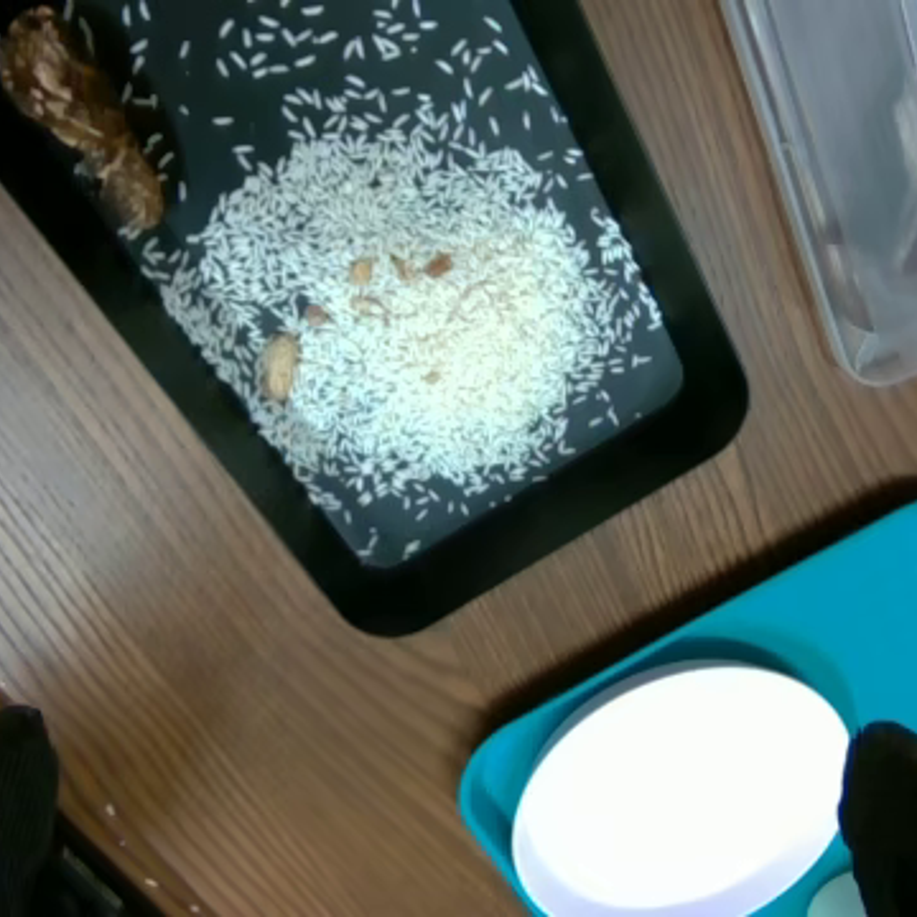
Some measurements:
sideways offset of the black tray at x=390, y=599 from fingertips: 2.8 cm to the left
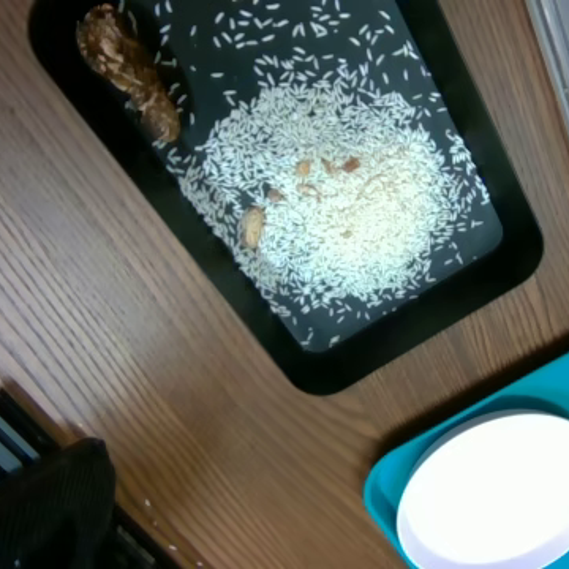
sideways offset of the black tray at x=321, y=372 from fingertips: 2.8 cm to the left
